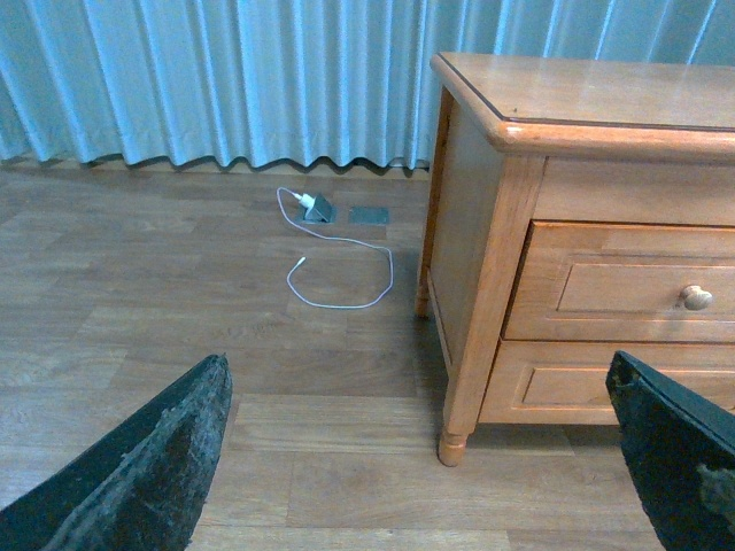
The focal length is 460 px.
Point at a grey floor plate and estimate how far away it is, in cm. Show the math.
Pixel: (370, 216)
Edges: (349, 214), (388, 216)
Apparent size = √((388 − 349)² + (216 − 214)²) = 39 px
Actual size ≈ 11.9 cm
Depth = focal length × actual size / apparent size = 460 × 11.9 / 39 = 140.4 cm
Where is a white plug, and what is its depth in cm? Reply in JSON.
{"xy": [306, 201], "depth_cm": 140.5}
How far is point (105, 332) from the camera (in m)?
0.93
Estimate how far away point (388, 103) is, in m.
1.56
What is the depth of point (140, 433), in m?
0.07
